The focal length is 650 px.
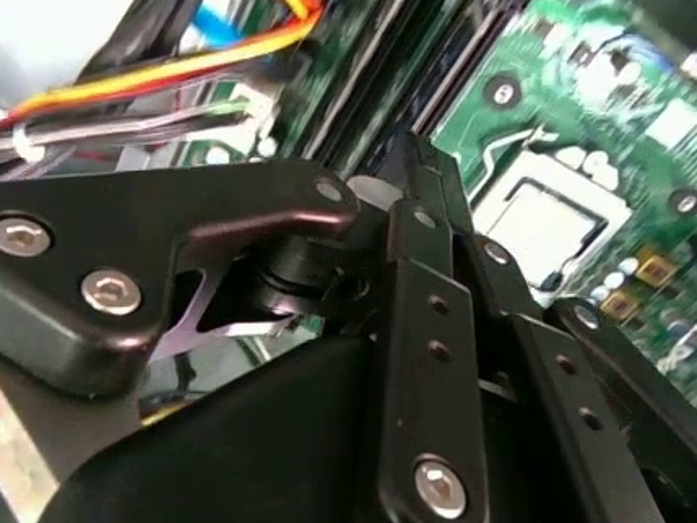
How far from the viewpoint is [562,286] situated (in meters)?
0.232

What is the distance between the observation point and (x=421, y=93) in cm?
19.3

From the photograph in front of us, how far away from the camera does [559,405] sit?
86mm

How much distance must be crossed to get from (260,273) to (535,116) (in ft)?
0.408

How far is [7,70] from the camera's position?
23.2 cm

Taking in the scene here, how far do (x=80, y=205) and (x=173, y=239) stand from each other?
0.013 metres

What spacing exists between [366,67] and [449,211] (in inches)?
2.79

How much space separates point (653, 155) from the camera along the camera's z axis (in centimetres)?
20.3

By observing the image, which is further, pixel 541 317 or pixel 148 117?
pixel 148 117

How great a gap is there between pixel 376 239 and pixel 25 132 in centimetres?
9.9

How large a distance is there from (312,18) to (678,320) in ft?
0.574

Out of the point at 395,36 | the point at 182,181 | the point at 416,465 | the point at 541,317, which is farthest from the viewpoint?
the point at 395,36

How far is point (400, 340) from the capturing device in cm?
8.4

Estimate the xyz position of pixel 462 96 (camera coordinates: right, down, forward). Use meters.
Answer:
(0.036, -0.052, 0.199)

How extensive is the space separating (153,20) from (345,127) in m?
0.076

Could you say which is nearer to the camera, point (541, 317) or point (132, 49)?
point (541, 317)

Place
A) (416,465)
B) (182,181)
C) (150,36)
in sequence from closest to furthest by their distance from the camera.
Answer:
(416,465) → (182,181) → (150,36)

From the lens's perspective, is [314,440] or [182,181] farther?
[182,181]

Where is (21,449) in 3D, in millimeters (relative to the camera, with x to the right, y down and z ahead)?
(-34, 20, 70)

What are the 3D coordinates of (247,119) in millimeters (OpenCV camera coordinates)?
(-29, -42, 187)

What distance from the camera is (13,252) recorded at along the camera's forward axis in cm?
7.4

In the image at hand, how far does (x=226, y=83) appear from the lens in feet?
0.587

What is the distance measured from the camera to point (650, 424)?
10.4 centimetres
